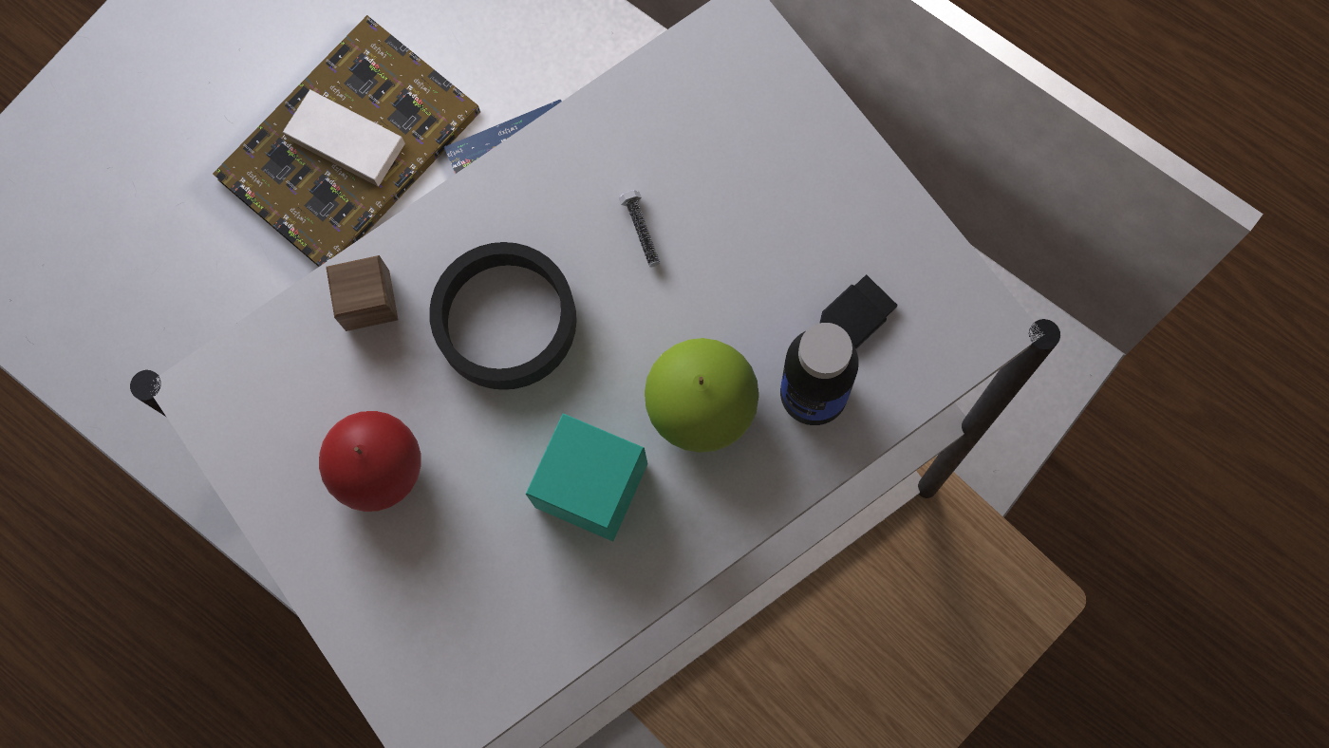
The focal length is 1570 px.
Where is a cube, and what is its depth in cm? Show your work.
Pixel: (588, 476)
Opposite edges: (543, 457), (633, 496)
Apparent size = √((633 − 543)² + (496 − 457)²) = 98 px
Actual size ≈ 5.9 cm
Distance from the camera = focal length × actual size / apparent size = 1570 × 5.9 / 98 = 94.5 cm
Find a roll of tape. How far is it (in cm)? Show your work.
Pixel: (477, 265)
Opposite edges: (463, 254), (544, 376)
Apparent size = √((544 − 463)² + (376 − 254)²) = 146 px
Actual size ≈ 9.6 cm
Distance from the camera = focal length × actual size / apparent size = 1570 × 9.6 / 146 = 103.2 cm
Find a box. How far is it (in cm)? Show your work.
Pixel: (344, 138)
Opposite edges: (295, 112), (392, 162)
Apparent size = √((392 − 295)² + (162 − 112)²) = 109 px
Actual size ≈ 11.9 cm
Distance from the camera = focal length × actual size / apparent size = 1570 × 11.9 / 109 = 171.4 cm
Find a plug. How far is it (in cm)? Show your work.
Pixel: (859, 310)
Opposite edges: (840, 295), (875, 331)
Apparent size = √((875 − 840)² + (331 − 295)²) = 50 px
Actual size ≈ 3.2 cm
Distance from the camera = focal length × actual size / apparent size = 1570 × 3.2 / 50 = 100.5 cm
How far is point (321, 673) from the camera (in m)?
2.275
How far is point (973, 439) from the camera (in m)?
1.277
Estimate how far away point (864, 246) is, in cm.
102.2
